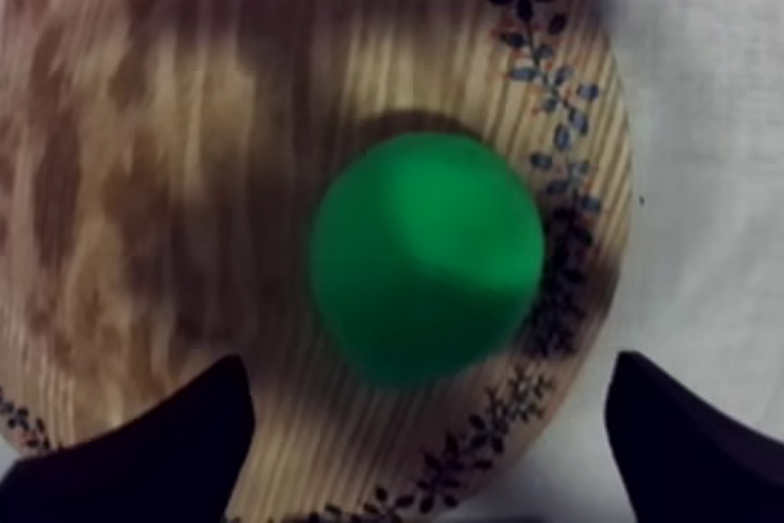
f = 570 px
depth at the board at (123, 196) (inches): 6.7
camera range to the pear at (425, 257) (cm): 12.5
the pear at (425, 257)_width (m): 0.060
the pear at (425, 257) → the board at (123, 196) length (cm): 11.9
